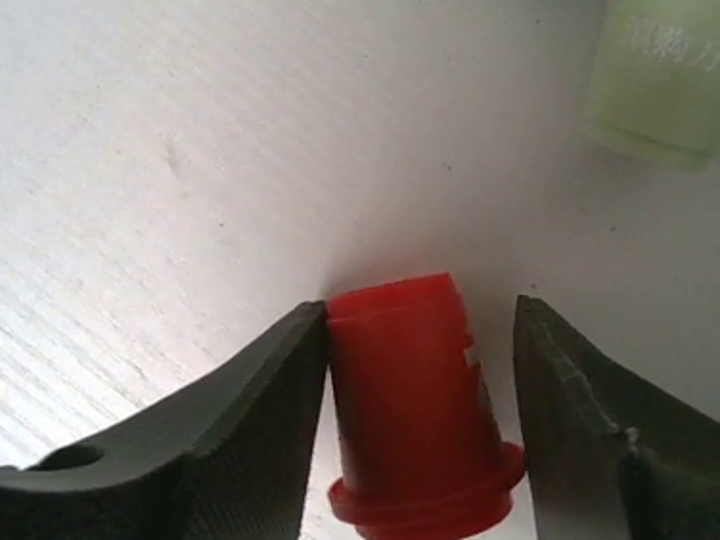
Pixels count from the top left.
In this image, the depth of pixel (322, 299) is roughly 15.2 cm.
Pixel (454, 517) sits 12.7 cm from the camera.
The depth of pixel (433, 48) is 14.2 cm.
